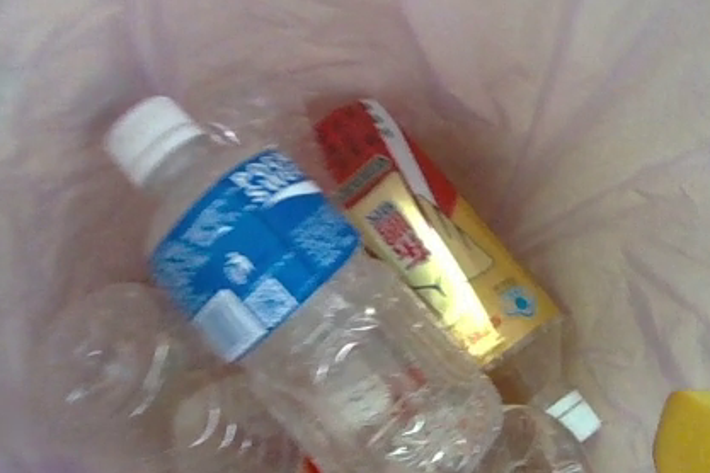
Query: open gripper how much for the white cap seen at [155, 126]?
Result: 2.9 centimetres
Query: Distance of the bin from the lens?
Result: 21.8 centimetres
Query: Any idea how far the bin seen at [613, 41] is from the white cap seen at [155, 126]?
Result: 15.5 centimetres
